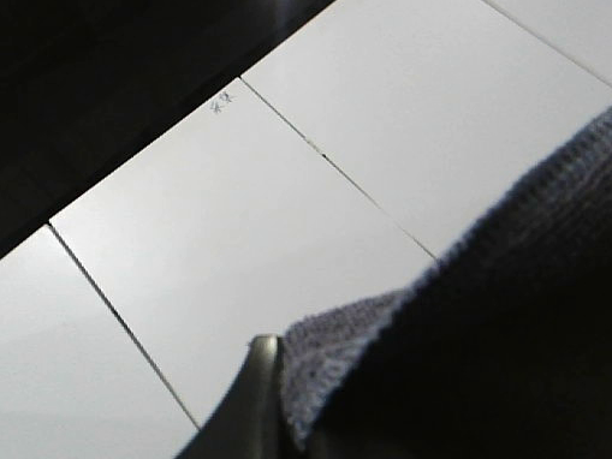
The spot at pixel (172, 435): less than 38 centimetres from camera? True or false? false
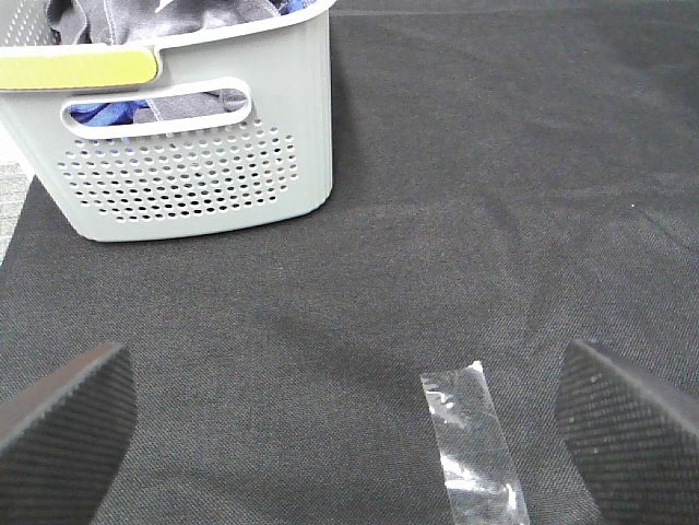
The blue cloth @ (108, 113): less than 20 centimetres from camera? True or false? false
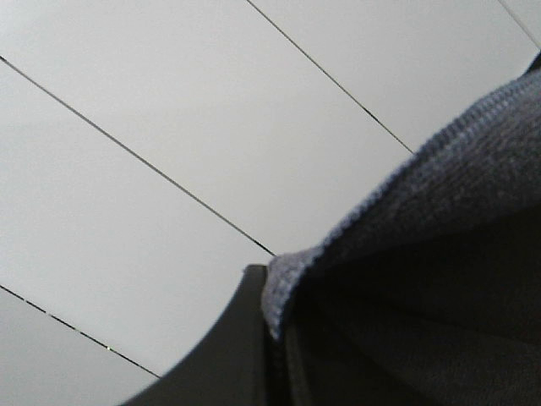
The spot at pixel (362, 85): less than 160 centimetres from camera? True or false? true
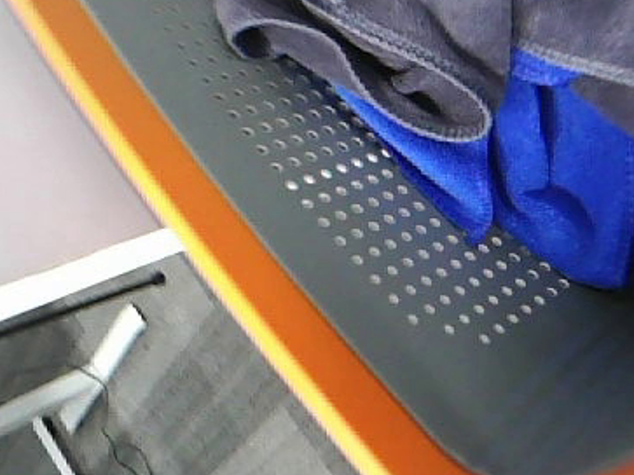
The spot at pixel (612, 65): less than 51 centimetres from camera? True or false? true
